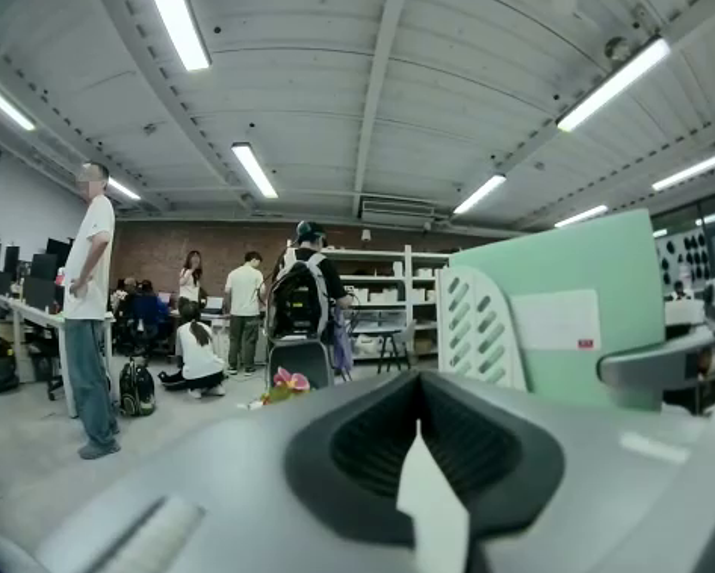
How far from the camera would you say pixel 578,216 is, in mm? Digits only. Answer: 3037
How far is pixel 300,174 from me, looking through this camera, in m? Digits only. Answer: 3.107
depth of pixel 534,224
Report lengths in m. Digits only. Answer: 3.704
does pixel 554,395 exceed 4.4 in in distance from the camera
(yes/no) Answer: yes
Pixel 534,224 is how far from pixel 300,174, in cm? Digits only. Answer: 456.4
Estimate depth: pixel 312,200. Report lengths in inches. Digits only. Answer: 149.9
